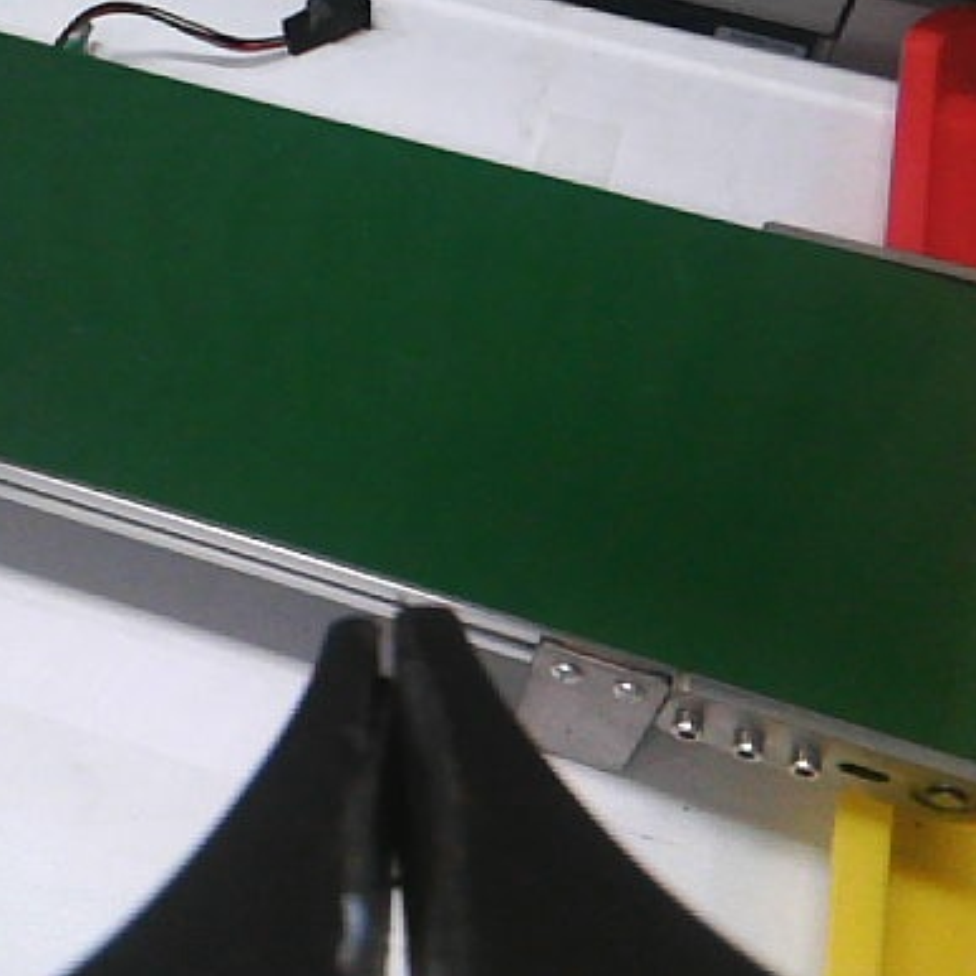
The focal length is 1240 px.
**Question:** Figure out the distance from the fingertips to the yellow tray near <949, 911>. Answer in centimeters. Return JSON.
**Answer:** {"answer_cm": 28.8}

